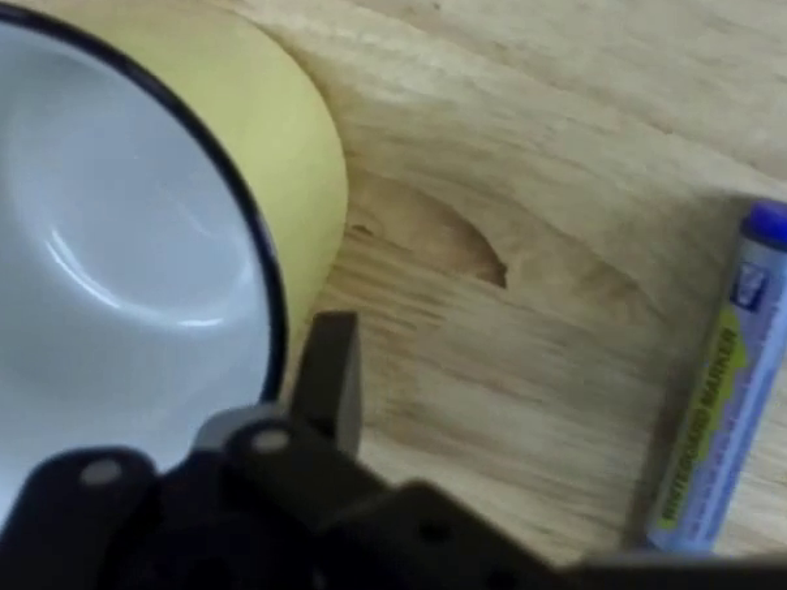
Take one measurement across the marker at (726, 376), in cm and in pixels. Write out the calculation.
Actual size ~ 1.6 cm
Opposite edges: (703, 369), (769, 390)
Size in pixels = sqrt((769 - 703)**2 + (390 - 369)**2) = 69 px
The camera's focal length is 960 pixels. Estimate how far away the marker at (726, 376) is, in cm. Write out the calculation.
Distance from the camera = focal length * actual size / size in pixels = 960 * 1.6 / 69 = 22.3 cm
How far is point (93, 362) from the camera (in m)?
0.229
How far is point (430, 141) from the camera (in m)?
0.227
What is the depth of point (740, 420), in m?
0.226
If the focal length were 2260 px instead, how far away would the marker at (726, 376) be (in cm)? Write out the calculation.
Distance from the camera = focal length * actual size / size in pixels = 2260 * 1.6 / 69 = 52.4 cm
